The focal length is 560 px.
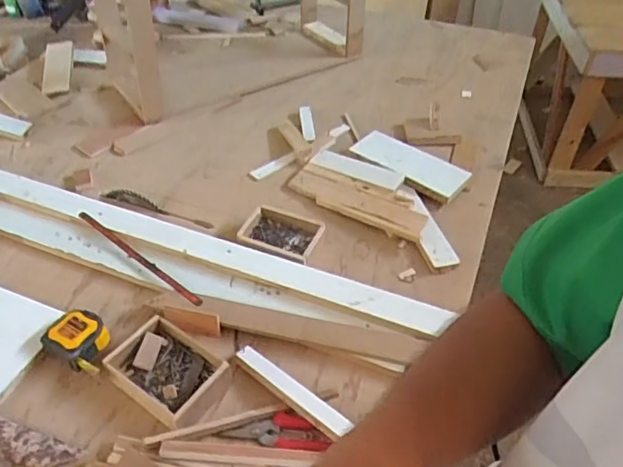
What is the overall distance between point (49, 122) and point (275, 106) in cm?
53.2

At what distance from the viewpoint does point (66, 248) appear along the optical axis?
954 mm

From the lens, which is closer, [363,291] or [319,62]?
[363,291]

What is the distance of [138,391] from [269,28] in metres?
1.20

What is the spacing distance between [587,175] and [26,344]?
90.67 inches

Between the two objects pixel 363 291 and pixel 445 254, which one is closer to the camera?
pixel 363 291

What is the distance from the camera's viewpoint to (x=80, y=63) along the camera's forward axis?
145.0 centimetres

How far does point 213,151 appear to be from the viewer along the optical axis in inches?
48.69

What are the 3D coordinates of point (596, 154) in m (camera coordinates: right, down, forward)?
(1.202, -0.332, 2.429)

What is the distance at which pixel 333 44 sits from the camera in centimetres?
156.4

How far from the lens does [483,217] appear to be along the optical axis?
3.494ft

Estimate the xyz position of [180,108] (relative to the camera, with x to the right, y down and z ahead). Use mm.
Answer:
(-308, -294, 1304)

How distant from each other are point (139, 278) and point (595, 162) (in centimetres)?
216.2

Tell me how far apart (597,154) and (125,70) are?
78.11 inches

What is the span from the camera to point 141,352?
77.3cm

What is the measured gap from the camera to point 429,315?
0.83 m

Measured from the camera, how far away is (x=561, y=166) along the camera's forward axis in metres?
2.42

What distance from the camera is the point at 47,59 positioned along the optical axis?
1396 millimetres

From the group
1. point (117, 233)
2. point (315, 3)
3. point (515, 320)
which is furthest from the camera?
point (315, 3)

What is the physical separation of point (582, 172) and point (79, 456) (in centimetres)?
231.7

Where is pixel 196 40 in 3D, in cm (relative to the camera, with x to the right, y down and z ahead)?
(-33.0, -55.6, 159.5)

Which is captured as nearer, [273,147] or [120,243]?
[120,243]

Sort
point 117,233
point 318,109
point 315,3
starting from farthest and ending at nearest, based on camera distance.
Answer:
point 315,3
point 318,109
point 117,233
